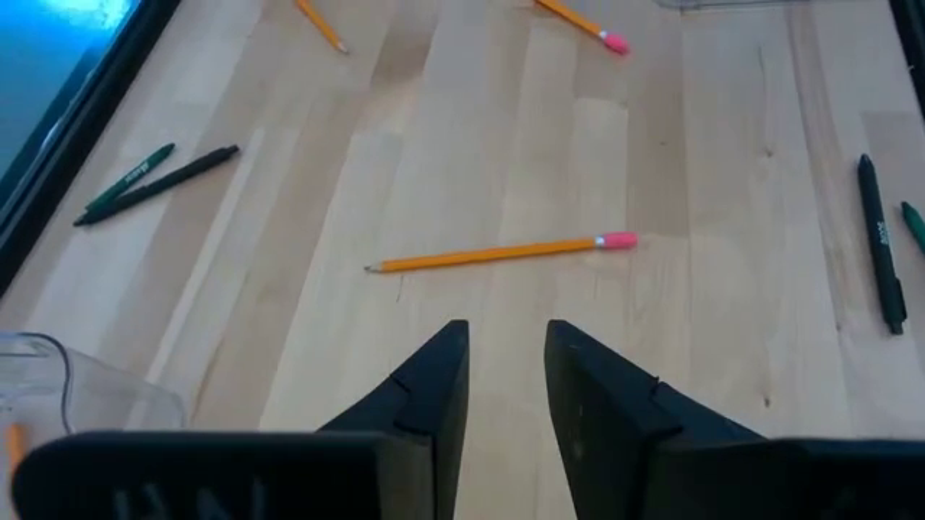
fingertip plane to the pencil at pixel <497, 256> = 0.237 m
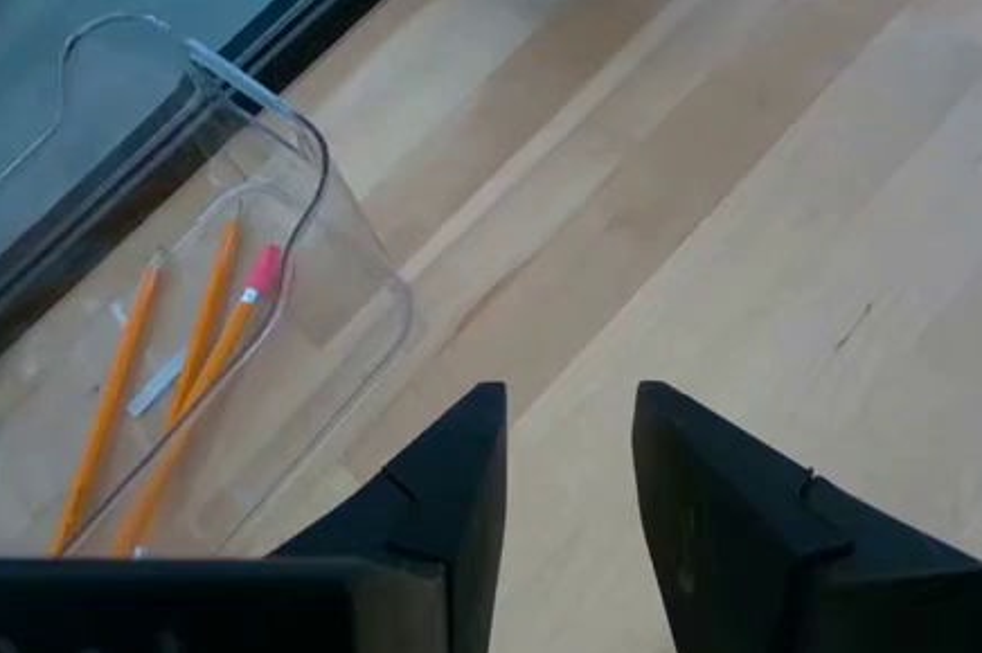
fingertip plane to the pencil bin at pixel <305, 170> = 0.292 m
